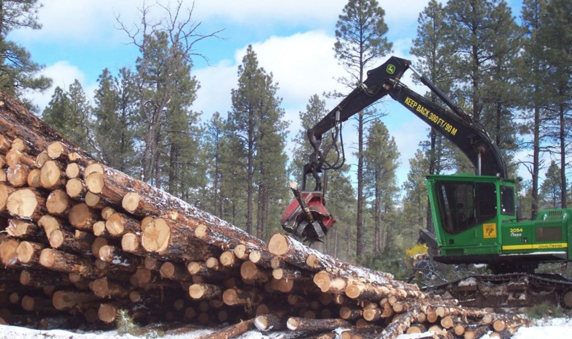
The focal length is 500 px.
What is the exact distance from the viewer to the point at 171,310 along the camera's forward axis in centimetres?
634

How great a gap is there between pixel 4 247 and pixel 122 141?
19.7 metres

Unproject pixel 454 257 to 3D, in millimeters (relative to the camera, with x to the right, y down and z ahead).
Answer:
(3163, 1651, 9398)

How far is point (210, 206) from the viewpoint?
132 feet

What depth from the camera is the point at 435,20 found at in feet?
72.5

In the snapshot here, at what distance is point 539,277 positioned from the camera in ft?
29.0

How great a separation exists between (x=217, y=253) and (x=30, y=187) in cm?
200

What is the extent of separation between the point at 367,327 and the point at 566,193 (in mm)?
19637

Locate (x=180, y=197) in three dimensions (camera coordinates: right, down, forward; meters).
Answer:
(-6.73, 1.76, 32.00)

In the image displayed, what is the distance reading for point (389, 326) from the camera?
5.40m

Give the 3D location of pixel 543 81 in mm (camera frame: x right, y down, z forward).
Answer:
(9068, -3104, 17672)

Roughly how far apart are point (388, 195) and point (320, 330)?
3821cm

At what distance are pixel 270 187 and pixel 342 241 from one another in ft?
120

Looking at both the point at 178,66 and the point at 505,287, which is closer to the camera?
the point at 505,287

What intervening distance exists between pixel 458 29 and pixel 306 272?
16.8 meters

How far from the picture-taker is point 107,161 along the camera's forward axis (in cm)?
1614

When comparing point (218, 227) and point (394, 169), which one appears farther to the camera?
point (394, 169)

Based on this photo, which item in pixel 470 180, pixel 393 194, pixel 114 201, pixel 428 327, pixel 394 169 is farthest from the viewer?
pixel 393 194

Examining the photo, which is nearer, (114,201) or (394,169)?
(114,201)

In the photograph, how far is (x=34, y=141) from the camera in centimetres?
578

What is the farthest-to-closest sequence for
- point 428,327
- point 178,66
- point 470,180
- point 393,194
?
point 393,194 → point 178,66 → point 470,180 → point 428,327

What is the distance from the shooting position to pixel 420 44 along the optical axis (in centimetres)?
2227

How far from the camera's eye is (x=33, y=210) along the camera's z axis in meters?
4.97
